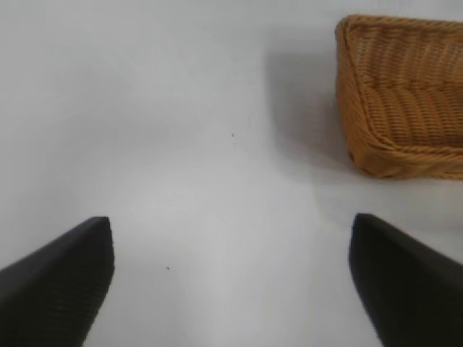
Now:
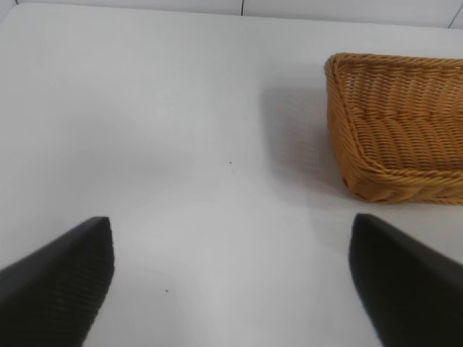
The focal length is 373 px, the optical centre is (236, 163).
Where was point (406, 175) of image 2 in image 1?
[418, 152]
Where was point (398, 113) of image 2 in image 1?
[410, 81]
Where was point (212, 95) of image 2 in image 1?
[213, 60]
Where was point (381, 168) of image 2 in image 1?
[392, 144]
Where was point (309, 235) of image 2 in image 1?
[313, 211]
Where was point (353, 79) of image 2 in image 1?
[365, 45]
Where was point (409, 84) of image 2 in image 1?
[424, 51]
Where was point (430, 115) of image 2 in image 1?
[444, 84]
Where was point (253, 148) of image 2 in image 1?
[256, 118]
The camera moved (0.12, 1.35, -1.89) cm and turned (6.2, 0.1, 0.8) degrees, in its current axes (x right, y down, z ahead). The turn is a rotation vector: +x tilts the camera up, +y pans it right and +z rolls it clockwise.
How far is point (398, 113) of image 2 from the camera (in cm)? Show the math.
In image 1: (410, 81)
Lens distortion: small
Without the rotation = (410, 81) rotated by (-6.2, -0.1, -0.8) degrees = (405, 120)
Parallax in x = 405 - 398 = 7 px, too small to triangulate
Depth by eye ~ 52.0 cm
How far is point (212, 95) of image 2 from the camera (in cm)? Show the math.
In image 1: (213, 60)
Lens distortion: small
Without the rotation = (213, 60) rotated by (-6.2, -0.1, -0.8) degrees = (212, 103)
Parallax in y = 103 - 95 = 8 px, too small to triangulate
Depth by eye ~ 52.4 cm
